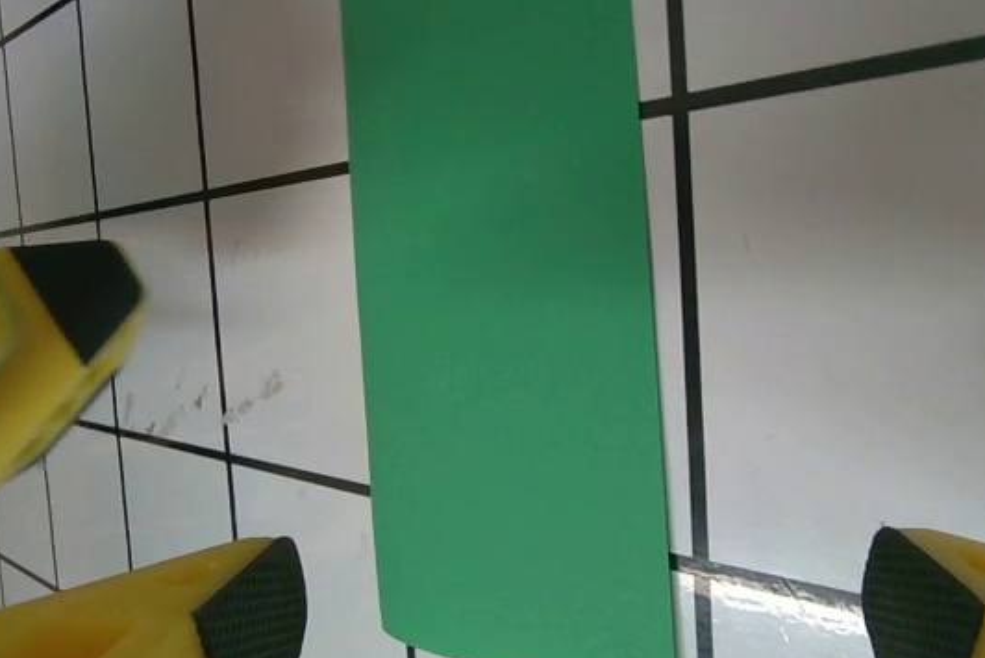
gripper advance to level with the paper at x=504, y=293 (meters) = 0.100
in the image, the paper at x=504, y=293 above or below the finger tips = above
